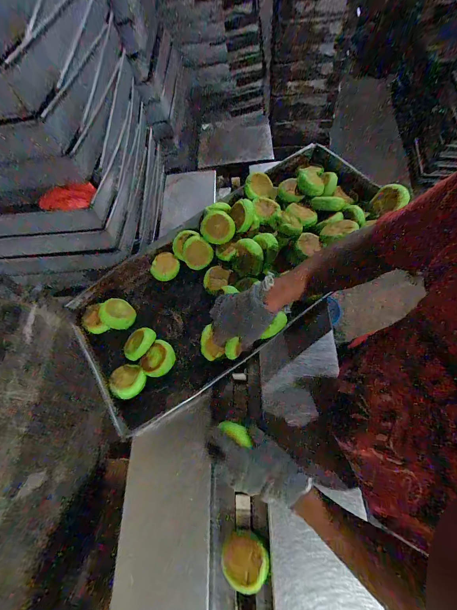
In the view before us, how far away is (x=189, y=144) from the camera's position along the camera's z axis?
1.019 m

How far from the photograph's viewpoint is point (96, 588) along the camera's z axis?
1.020 metres

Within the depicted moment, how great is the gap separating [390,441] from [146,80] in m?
1.136

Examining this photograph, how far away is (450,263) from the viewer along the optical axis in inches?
17.65

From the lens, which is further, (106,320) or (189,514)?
(106,320)

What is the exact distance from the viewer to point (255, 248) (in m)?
0.594

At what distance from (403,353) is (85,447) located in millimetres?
1172

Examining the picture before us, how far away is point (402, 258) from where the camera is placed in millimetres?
488

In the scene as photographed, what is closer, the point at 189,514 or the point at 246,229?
the point at 189,514

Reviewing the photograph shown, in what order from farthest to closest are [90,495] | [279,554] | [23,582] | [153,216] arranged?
[90,495], [23,582], [153,216], [279,554]

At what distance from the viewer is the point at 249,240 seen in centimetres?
59.3

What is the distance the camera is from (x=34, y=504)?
90.9cm

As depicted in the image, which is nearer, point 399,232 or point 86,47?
point 399,232

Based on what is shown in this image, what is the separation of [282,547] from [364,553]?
141 mm

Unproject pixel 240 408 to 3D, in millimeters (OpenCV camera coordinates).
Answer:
(24, 211, 542)

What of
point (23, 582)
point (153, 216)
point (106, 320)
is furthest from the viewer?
point (23, 582)

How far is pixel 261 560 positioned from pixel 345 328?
17.44 inches

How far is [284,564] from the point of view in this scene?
0.439 metres

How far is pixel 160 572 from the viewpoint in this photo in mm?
478

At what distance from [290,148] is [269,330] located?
0.755 metres

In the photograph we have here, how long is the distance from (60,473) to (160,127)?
1.327 meters

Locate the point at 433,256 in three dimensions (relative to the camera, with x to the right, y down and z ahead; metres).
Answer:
(0.361, -0.085, 0.463)

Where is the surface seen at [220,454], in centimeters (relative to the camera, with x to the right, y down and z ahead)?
(-1.6, 27.9, 50.1)
